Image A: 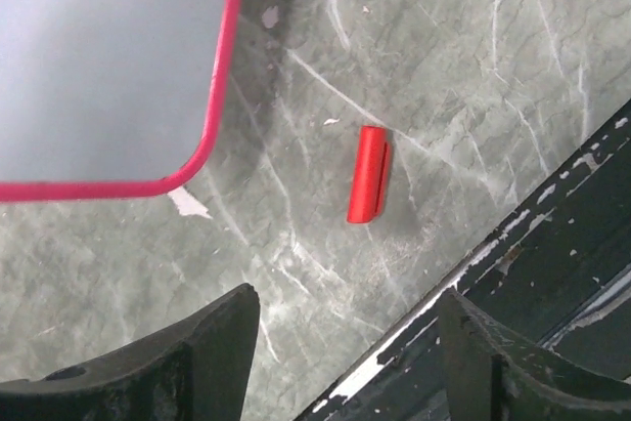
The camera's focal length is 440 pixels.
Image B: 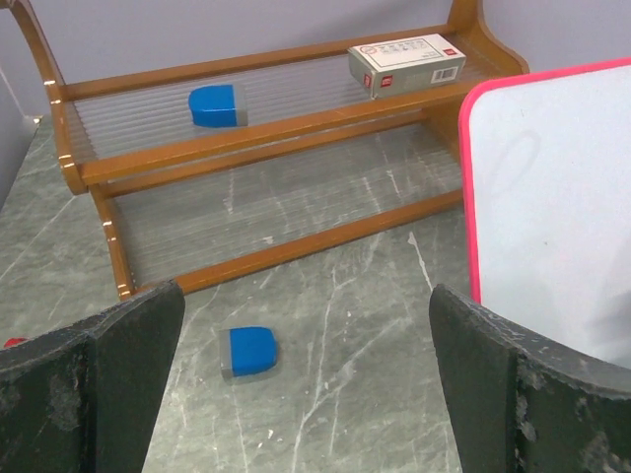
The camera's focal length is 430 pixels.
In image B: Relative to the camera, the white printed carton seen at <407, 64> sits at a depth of 17 in.
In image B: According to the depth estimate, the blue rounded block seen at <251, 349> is 16 in from the camera.
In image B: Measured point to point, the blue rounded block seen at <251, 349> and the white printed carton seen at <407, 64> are 13 in apart.
